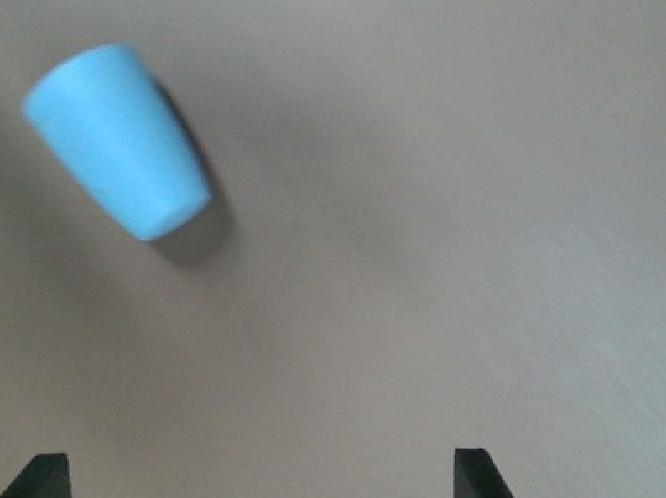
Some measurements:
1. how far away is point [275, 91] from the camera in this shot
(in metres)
around 0.412 metres
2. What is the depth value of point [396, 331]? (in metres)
around 0.408 metres
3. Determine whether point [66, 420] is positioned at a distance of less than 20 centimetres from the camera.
no
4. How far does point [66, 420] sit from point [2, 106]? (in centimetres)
around 22.7 centimetres
